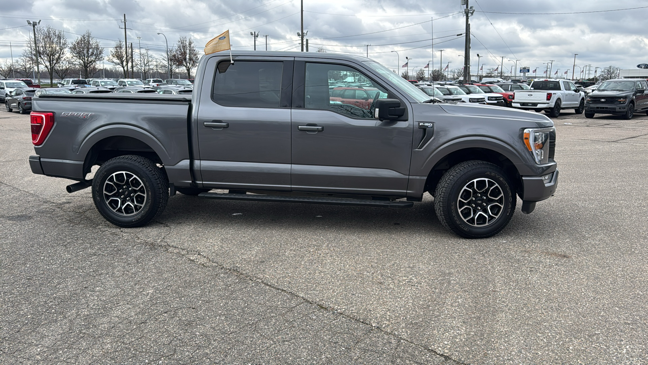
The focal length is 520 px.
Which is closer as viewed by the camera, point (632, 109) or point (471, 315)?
point (471, 315)

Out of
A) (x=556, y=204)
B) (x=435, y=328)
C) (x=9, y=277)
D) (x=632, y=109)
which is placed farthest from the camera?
(x=632, y=109)

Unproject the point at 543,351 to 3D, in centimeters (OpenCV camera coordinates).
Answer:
(134, 103, 316)

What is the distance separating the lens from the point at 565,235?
555 centimetres

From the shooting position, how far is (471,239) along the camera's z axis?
17.8ft

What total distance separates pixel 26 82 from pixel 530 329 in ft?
188

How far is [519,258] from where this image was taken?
4.84 metres

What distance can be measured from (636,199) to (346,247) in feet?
15.1

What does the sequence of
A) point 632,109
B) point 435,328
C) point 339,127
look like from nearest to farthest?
point 435,328
point 339,127
point 632,109

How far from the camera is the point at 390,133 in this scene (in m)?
5.26

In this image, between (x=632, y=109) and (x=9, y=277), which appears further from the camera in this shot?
(x=632, y=109)

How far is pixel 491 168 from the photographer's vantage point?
527 cm

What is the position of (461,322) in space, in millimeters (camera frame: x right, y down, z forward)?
(939, 953, 3533)

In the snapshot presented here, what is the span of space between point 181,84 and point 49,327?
4226 centimetres

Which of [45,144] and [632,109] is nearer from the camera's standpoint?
[45,144]

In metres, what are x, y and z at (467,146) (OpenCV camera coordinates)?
(1.45, -0.37, 5.24)

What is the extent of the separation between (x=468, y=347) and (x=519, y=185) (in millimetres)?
2843

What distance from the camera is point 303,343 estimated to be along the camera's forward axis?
10.6 ft

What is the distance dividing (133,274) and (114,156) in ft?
7.81

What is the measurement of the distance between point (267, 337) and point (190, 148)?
2.86m

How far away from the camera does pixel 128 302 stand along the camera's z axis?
12.6 ft

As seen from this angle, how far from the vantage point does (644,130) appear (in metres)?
18.1

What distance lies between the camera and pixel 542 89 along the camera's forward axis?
84.3 ft
